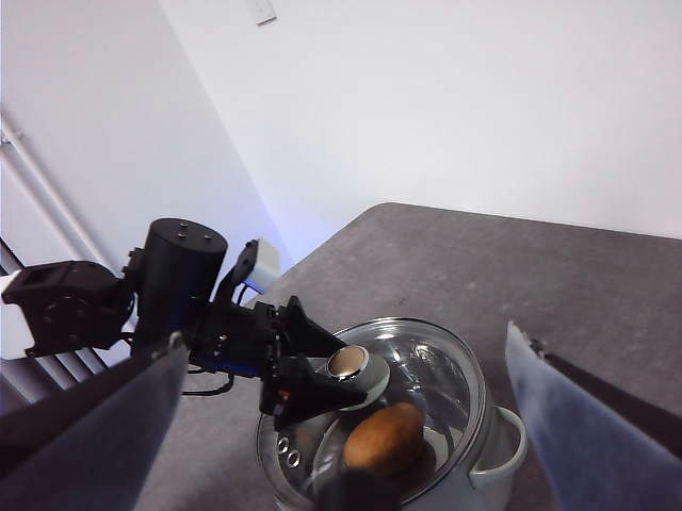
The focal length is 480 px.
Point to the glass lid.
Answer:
[416, 373]

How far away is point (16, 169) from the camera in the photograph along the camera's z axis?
1.251 meters

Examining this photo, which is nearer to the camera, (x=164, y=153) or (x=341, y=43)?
(x=341, y=43)

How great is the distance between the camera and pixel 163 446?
74.2 centimetres

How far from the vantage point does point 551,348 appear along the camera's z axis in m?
0.627

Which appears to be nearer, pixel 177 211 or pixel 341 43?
pixel 341 43

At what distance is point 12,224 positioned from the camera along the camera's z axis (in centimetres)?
126.7

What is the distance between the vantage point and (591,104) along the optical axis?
698mm

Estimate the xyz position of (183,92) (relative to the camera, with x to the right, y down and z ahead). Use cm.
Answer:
(-49.9, -48.9, 145.3)

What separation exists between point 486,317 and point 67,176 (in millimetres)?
1186

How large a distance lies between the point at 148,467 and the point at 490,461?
36.1cm

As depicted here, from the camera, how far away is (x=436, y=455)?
20.78 inches

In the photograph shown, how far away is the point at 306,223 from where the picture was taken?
1.569 meters

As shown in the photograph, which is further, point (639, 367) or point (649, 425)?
point (639, 367)

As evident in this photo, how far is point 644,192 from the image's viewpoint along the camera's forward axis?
27.96 inches

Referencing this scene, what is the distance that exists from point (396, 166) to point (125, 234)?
866 millimetres

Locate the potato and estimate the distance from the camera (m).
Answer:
(385, 437), 0.484 m

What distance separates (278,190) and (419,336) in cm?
113.1

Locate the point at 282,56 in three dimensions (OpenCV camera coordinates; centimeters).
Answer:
(-16.2, -47.9, 116.9)

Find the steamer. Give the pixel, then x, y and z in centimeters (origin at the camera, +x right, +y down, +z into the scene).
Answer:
[480, 448], at (10.8, 16.2, 40.0)
